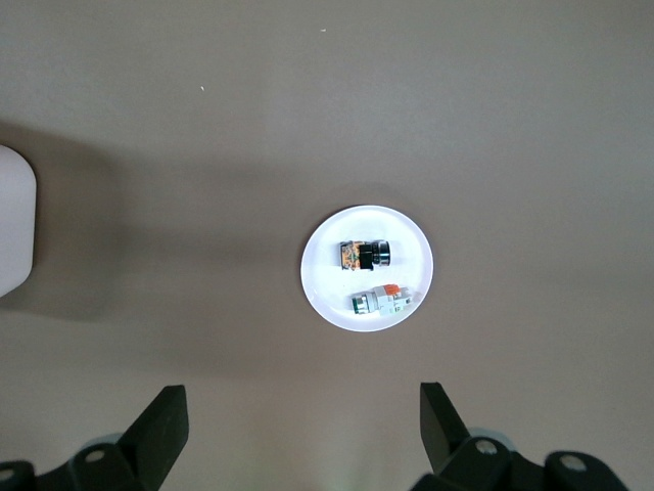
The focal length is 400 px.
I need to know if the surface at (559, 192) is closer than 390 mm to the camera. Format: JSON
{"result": false}

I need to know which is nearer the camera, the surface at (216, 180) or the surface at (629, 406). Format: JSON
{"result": "surface at (216, 180)"}

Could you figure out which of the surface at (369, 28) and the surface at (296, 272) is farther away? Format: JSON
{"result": "surface at (296, 272)"}

